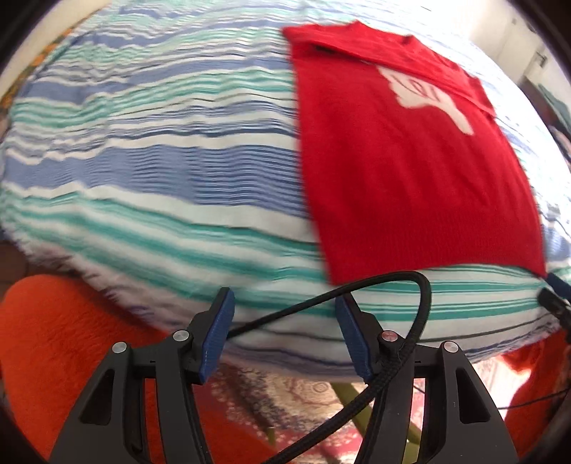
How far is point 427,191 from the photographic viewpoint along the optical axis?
0.472 ft

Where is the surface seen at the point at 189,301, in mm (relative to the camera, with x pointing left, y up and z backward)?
(63, -44, -133)

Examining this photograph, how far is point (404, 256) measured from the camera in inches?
5.06

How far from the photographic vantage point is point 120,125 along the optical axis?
187 millimetres

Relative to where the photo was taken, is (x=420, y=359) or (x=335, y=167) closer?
(x=420, y=359)

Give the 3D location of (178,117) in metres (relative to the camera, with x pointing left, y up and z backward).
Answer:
(0.109, 0.121, -0.183)

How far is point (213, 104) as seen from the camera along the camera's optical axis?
0.619 feet

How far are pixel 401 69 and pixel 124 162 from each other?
0.384m

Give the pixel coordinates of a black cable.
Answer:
[423, 309]

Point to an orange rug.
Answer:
[53,339]

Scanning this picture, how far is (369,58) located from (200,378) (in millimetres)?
387

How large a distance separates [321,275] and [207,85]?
24.9 cm

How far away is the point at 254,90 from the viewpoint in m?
0.196

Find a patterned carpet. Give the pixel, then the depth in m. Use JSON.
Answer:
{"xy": [286, 396], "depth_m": 0.468}

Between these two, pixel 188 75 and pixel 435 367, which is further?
pixel 188 75

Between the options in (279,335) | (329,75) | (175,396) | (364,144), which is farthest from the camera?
(329,75)

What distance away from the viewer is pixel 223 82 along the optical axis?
206 millimetres

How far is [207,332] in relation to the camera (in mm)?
77

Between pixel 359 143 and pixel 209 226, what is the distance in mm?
129

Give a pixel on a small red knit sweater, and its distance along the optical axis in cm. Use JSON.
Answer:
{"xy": [410, 171], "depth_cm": 14.8}

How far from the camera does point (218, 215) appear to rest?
0.138m
